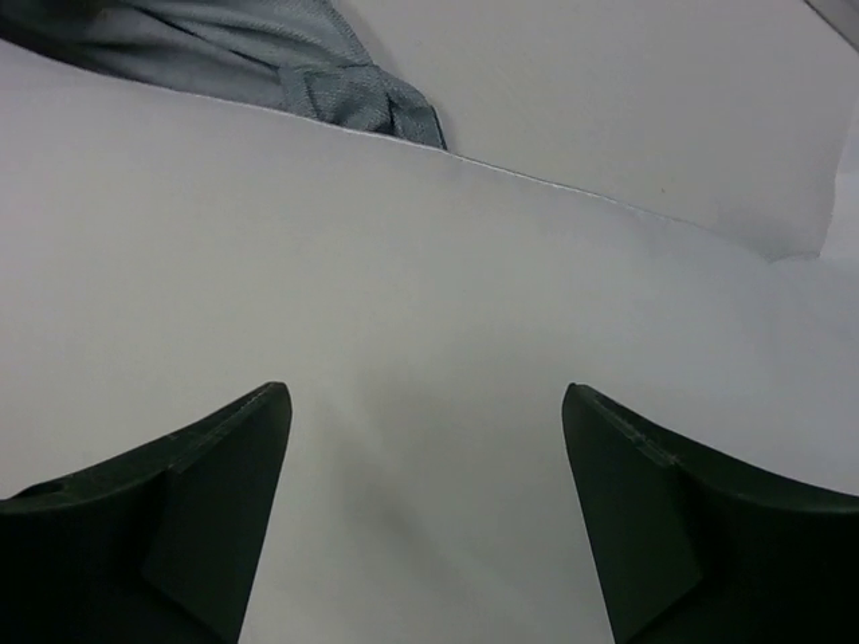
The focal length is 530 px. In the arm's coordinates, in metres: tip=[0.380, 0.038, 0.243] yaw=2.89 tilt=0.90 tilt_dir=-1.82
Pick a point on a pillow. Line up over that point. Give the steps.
Pillow: at (565, 294)
Spot straight below the gripper: (439, 364)
Offset right in the image ~ 0.090 m
Offset up in the image ~ 0.048 m
Image right, in the arm's axes = (cos(yaw), sin(yaw)) = (cos(2.89), sin(2.89)) = (-0.969, 0.249)
Image up, in the arm's axes = (-sin(yaw), cos(yaw)) = (-0.249, -0.969)
Move = offset right * image right + offset up * image up = 0.090 * (-0.969, 0.249) + 0.048 * (-0.249, -0.969) = (-0.099, -0.024) m
Target = tip + move = (0.380, 0.038) + (-0.099, -0.024) = (0.281, 0.014) m
Distance to move = sqrt((-0.099)**2 + (-0.024)**2) = 0.102 m
Lined up before the move (within 0.02 m)? 0.102 >= 0.02, so no
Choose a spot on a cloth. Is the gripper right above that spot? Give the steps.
Cloth: at (278, 54)
Spot straight below the gripper: (439, 364)
Offset right in the image ~ -0.115 m
Offset up in the image ~ 0.227 m
Image right, in the arm's axes = (cos(yaw), sin(yaw)) = (cos(2.89), sin(2.89)) = (-0.969, 0.249)
Image up, in the arm's axes = (-sin(yaw), cos(yaw)) = (-0.249, -0.969)
Move = offset right * image right + offset up * image up = -0.115 * (-0.969, 0.249) + 0.227 * (-0.249, -0.969) = (0.055, -0.249) m
Target = tip + move = (0.380, 0.038) + (0.055, -0.249) = (0.435, -0.211) m
Distance to move = sqrt(0.055**2 + (-0.249)**2) = 0.255 m
Lined up (within 0.02 m)? 0.255 >= 0.02, so no
